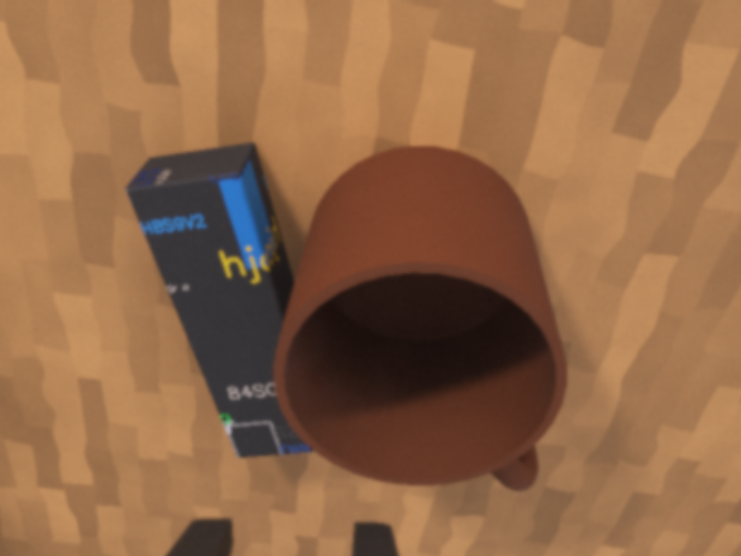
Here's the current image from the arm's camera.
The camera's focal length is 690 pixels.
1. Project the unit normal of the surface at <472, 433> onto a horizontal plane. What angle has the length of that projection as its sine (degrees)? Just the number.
90
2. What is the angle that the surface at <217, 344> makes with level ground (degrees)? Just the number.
0
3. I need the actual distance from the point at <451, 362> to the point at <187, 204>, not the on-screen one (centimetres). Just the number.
11
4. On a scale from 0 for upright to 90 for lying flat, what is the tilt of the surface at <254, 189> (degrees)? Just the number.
1
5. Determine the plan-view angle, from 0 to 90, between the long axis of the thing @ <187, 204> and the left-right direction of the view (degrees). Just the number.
80
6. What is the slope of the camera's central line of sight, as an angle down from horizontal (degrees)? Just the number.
58
